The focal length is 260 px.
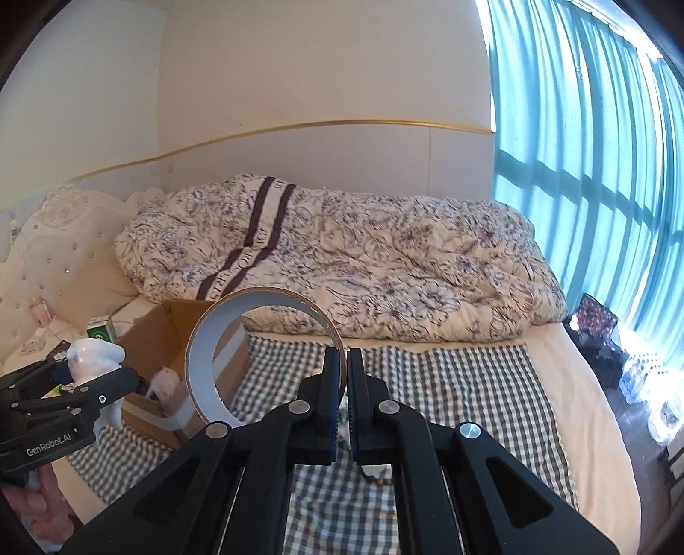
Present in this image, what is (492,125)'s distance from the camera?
922 mm

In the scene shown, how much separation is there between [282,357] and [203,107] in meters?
1.525

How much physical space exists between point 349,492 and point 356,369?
12.44 inches

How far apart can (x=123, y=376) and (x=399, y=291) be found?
0.586 meters

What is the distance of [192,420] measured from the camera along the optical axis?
0.302 meters

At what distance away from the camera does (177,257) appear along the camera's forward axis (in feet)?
2.688

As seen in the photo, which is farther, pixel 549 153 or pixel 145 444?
pixel 549 153

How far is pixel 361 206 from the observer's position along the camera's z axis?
0.901m

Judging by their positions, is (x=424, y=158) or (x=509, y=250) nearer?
(x=509, y=250)

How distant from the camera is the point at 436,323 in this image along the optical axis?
552mm

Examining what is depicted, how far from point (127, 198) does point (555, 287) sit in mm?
2033

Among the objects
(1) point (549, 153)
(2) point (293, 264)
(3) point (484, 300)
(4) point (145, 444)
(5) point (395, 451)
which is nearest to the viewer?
(5) point (395, 451)

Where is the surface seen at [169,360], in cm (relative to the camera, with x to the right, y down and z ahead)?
(-40.8, 17.5, 51.1)

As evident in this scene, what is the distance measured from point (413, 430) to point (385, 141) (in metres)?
1.253

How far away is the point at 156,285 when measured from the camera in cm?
75.3

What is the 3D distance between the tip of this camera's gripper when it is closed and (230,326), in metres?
0.377

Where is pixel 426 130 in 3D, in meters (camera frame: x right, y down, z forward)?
(0.388, -0.719, 1.015)

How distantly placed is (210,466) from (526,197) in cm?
153.4

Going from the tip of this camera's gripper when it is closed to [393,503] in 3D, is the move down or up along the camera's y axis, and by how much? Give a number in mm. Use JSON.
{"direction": "down", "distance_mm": 257}

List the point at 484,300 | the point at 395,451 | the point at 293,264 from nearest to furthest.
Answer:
1. the point at 395,451
2. the point at 484,300
3. the point at 293,264

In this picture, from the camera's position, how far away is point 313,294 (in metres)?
0.655

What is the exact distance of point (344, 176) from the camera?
3.895ft

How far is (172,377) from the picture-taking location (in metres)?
0.376

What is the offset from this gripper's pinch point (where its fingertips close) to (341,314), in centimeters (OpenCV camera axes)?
(-0.1, 2.7, 46.9)

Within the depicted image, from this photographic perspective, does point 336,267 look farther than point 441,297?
Yes

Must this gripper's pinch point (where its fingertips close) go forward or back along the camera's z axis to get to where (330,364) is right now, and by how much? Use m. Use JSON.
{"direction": "back", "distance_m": 0.023}

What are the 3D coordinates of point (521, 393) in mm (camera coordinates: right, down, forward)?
(347, 207, 392)
